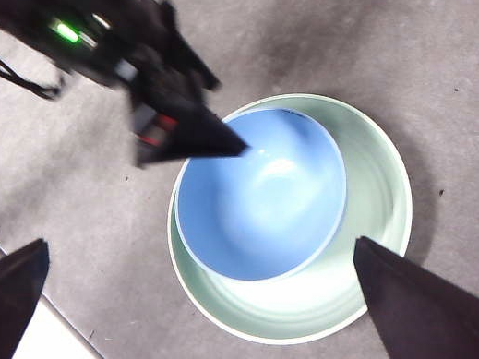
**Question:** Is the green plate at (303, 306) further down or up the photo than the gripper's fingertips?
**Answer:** down

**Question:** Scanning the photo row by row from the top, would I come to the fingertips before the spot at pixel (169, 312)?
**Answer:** yes

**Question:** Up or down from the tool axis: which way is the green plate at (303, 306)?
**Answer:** down

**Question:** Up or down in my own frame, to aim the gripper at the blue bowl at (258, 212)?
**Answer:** down

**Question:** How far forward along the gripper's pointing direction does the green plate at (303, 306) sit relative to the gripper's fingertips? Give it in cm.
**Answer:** about 14.7 cm

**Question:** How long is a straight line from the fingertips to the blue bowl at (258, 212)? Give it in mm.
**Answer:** about 242 mm

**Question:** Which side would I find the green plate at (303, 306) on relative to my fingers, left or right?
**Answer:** right

